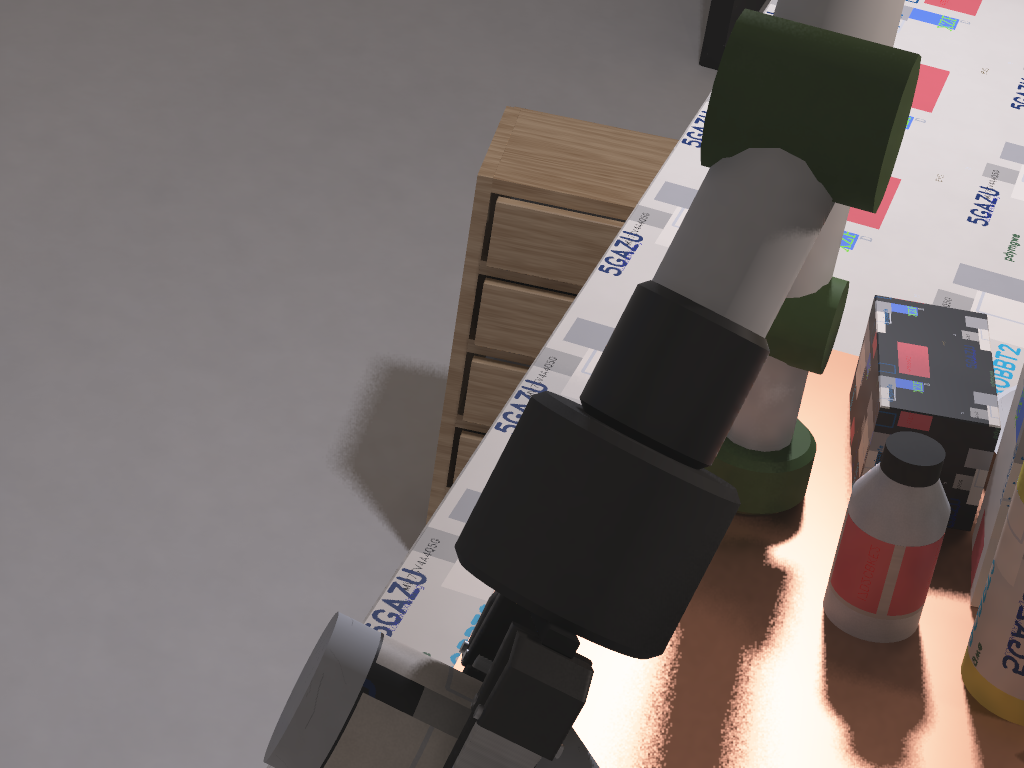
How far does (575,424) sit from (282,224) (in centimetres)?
253.2

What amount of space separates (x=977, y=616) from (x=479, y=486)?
274 millimetres

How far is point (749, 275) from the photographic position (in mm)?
752

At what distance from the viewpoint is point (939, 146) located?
174.8 cm

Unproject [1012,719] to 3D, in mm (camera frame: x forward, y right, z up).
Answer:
(1203, 246, -165)

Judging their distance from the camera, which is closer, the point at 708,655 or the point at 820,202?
the point at 820,202

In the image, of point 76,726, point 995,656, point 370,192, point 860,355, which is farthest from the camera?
point 370,192

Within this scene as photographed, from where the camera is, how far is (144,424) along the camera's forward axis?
2.810 meters

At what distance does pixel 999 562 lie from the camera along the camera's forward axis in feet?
3.891

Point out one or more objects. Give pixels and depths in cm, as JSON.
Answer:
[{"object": "bottle", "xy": [890, 542], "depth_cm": 121.1}]

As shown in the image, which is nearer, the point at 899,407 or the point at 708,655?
the point at 708,655

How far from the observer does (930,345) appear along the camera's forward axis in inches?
53.71

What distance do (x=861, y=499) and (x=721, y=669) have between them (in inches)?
4.32

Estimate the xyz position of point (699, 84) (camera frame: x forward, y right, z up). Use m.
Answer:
(3.796, 0.291, 0.465)

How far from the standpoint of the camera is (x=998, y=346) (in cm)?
151.8

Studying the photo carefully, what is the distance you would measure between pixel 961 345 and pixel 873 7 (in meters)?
0.617

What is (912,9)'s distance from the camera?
195.5 cm

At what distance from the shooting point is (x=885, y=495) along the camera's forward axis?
47.56 inches
